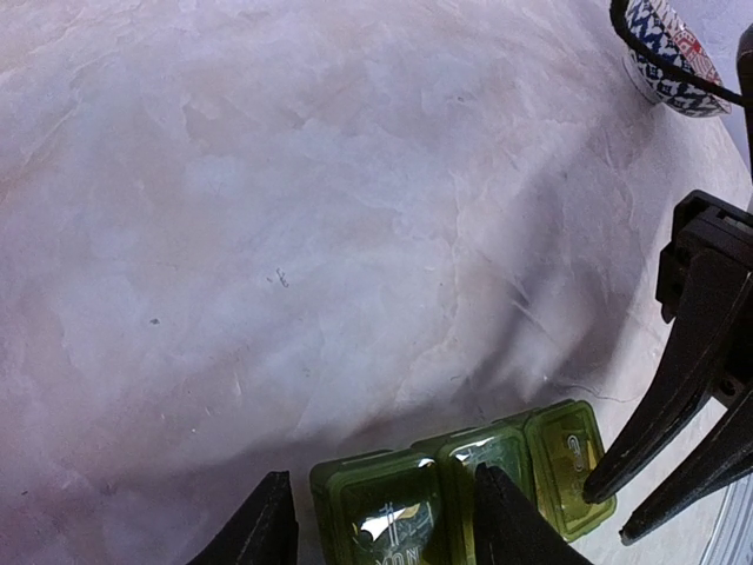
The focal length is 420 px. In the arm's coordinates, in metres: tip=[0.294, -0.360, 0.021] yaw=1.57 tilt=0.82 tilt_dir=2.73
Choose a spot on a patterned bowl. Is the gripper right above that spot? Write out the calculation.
Patterned bowl: pixel (654, 22)
Going straight down, the gripper lands at: (383, 488)
Error right in the image ≈ 0.189 m
Error up in the image ≈ 0.241 m
Image right, in the arm's axes = (cos(yaw), sin(yaw)) = (cos(1.57), sin(1.57)) = (0.001, 1.000)
Image up, in the arm's axes = (-sin(yaw), cos(yaw)) = (-1.000, 0.001)
Move = error right × image right + error up × image up = 0.189 × (0.001, 1.000) + 0.241 × (-1.000, 0.001) = (-0.241, 0.189) m
Target = tip + move = (0.294, -0.360) + (-0.241, 0.189) = (0.053, -0.171) m
Length of the move = √((-0.241)² + 0.189²) = 0.306 m
Lined up (within 0.02 m)? 0.306 ≥ 0.02, so no
